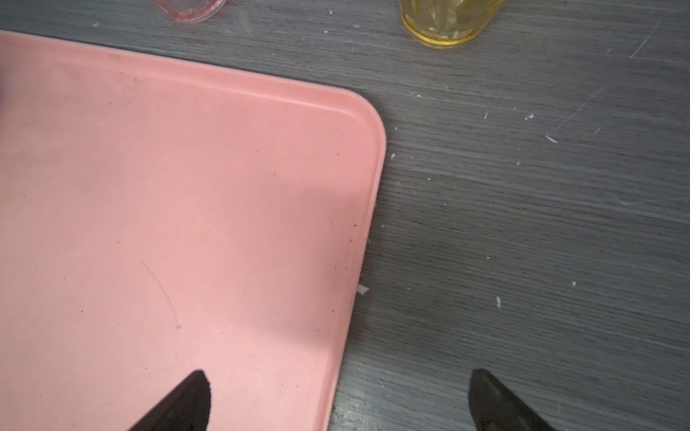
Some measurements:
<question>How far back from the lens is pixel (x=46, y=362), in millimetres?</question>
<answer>184</answer>
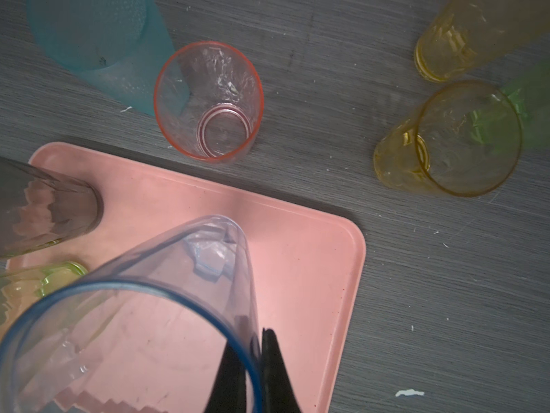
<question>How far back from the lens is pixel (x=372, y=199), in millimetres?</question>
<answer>272</answer>
